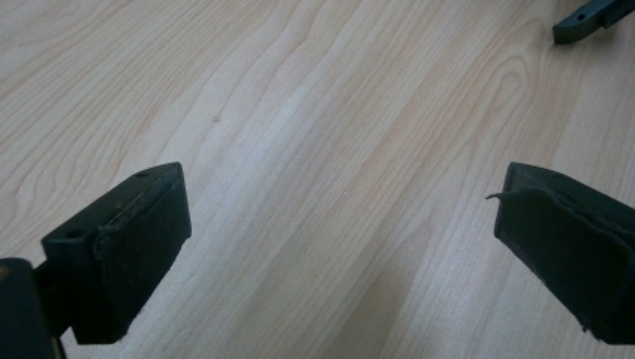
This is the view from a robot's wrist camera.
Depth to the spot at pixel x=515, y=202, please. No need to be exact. 8 cm.
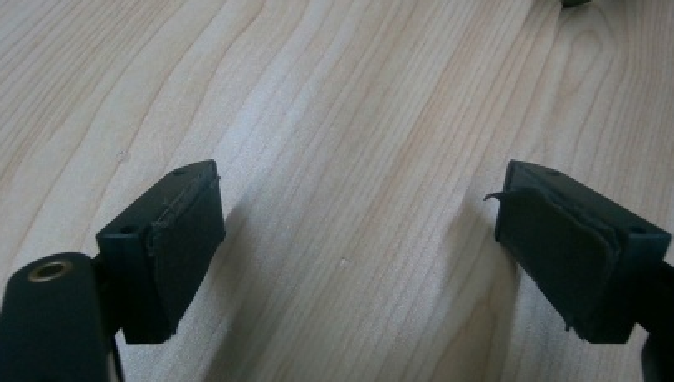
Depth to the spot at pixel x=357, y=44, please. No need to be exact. 13 cm.
